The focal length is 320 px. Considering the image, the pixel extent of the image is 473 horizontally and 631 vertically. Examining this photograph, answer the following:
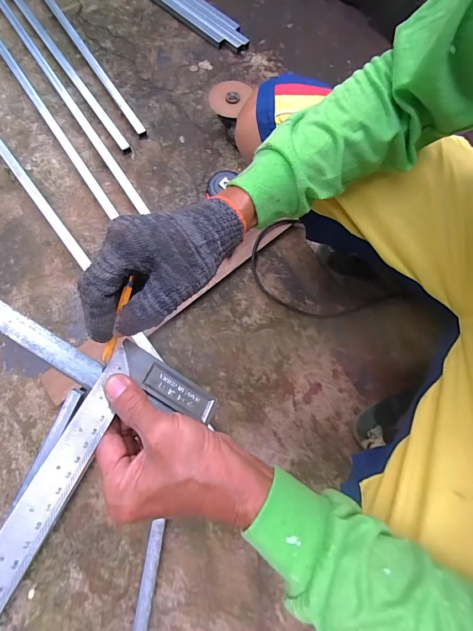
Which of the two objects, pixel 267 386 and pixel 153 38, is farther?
pixel 153 38

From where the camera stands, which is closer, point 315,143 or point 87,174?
point 315,143

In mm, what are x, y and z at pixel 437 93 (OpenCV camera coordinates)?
(162, -183, 251)

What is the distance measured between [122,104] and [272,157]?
58.2 centimetres

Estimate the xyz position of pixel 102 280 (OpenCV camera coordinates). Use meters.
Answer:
(-0.095, -0.027, 0.216)

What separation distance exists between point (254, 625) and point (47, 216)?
0.724 meters

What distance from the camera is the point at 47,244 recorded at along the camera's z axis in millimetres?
592

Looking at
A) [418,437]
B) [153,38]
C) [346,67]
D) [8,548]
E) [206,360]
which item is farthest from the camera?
[346,67]

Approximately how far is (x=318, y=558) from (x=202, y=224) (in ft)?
0.738

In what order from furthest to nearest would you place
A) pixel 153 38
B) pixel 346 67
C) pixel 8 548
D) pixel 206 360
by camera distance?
pixel 346 67 > pixel 153 38 > pixel 206 360 > pixel 8 548

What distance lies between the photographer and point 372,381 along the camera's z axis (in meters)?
0.639

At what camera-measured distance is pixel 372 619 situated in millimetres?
226

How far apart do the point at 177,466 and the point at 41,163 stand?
0.689m

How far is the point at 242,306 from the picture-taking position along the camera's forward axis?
0.625 m

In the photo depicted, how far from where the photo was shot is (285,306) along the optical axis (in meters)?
0.630

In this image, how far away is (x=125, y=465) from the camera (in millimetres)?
247

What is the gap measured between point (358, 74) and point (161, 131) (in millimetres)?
512

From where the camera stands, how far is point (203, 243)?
236 mm

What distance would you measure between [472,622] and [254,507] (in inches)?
5.22

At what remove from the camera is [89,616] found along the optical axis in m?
0.530

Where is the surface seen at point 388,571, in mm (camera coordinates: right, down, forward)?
(91, 152, 243)

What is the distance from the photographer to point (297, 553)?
0.232m

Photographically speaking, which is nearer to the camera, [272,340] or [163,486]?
[163,486]
